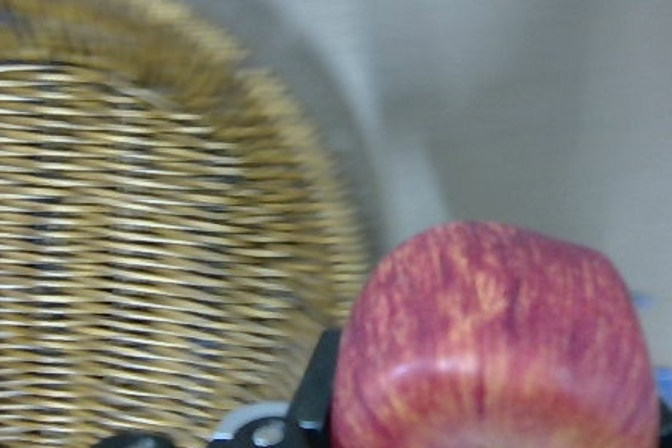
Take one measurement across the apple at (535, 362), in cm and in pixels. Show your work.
Actual size ≈ 5.3 cm
Opposite edges: (336, 362), (648, 362)
Apparent size = 648 − 336 = 312 px
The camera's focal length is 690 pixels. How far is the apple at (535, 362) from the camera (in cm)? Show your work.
Depth = focal length × actual size ÷ apparent size = 690 × 5.3 ÷ 312 = 11.7 cm
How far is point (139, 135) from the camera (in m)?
0.256
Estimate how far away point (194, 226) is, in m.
0.261
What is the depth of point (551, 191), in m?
0.261
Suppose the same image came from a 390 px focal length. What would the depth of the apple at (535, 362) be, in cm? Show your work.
Depth = focal length × actual size ÷ apparent size = 390 × 5.3 ÷ 312 = 6.6 cm
